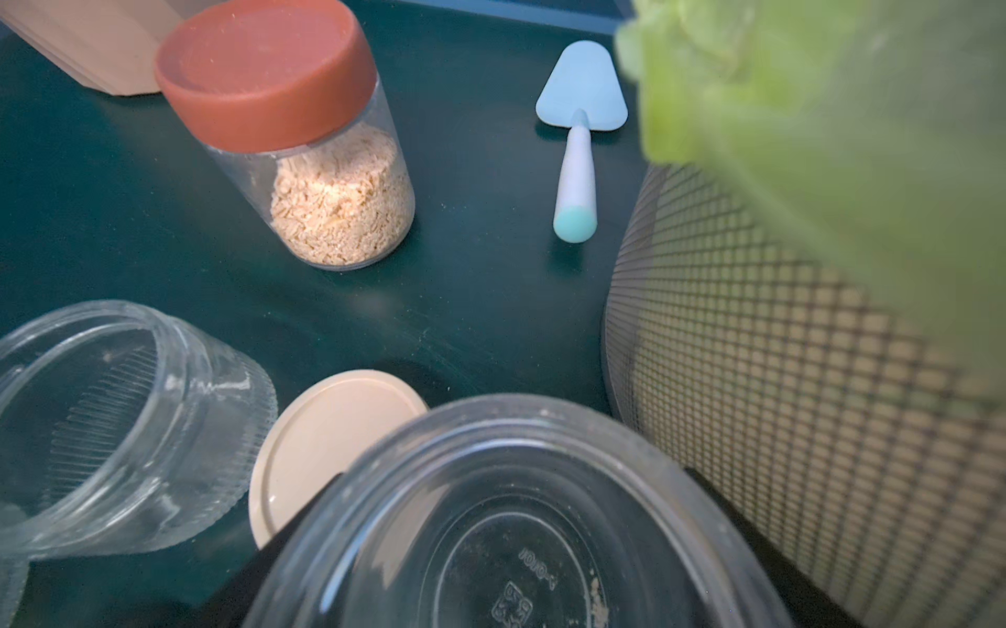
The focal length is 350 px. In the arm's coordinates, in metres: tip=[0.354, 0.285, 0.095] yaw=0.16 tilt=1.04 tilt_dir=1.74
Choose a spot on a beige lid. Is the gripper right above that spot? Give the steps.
Beige lid: at (358, 404)
Spot straight below the gripper: (506, 514)
Gap right in the picture ≈ -0.071 m
Gap up in the picture ≈ 0.041 m
Picture right, in the arm's axes = (cos(yaw), sin(yaw)) = (cos(0.16), sin(0.16)) = (0.987, 0.159)
Picture up, in the arm's axes = (-sin(yaw), cos(yaw)) = (-0.159, 0.987)
Move = gap right * picture right + gap up * picture up = -0.071 * (0.987, 0.159) + 0.041 * (-0.159, 0.987) = (-0.077, 0.029) m
Goal = tip + move = (0.354, 0.285) + (-0.077, 0.029) = (0.277, 0.314) m
Distance to move = sqrt((-0.077)^2 + 0.029^2) = 0.082 m
Lined up (within 0.02 m)? 0.082 >= 0.02, so no
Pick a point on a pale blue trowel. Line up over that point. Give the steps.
Pale blue trowel: at (581, 101)
Spot straight below the gripper: (506, 514)
Gap right in the picture ≈ 0.062 m
Gap up in the picture ≈ 0.283 m
Picture right, in the arm's axes = (cos(yaw), sin(yaw)) = (cos(0.16), sin(0.16)) = (0.987, 0.159)
Picture up, in the arm's axes = (-sin(yaw), cos(yaw)) = (-0.159, 0.987)
Move = gap right * picture right + gap up * picture up = 0.062 * (0.987, 0.159) + 0.283 * (-0.159, 0.987) = (0.016, 0.289) m
Goal = tip + move = (0.354, 0.285) + (0.016, 0.289) = (0.370, 0.574) m
Distance to move = sqrt(0.016^2 + 0.289^2) = 0.289 m
Lined up already (within 0.02 m)? 0.289 >= 0.02, so no
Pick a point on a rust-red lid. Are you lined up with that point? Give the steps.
Rust-red lid: at (263, 68)
Spot straight below the gripper: (506, 514)
Gap right in the picture ≈ -0.094 m
Gap up in the picture ≈ 0.130 m
Picture right, in the arm's axes = (cos(yaw), sin(yaw)) = (cos(0.16), sin(0.16)) = (0.987, 0.159)
Picture up, in the arm's axes = (-sin(yaw), cos(yaw)) = (-0.159, 0.987)
Move = gap right * picture right + gap up * picture up = -0.094 * (0.987, 0.159) + 0.130 * (-0.159, 0.987) = (-0.113, 0.113) m
Goal = tip + move = (0.354, 0.285) + (-0.113, 0.113) = (0.241, 0.398) m
Distance to move = sqrt((-0.113)^2 + 0.113^2) = 0.160 m
Lined up (within 0.02 m)? 0.160 >= 0.02, so no
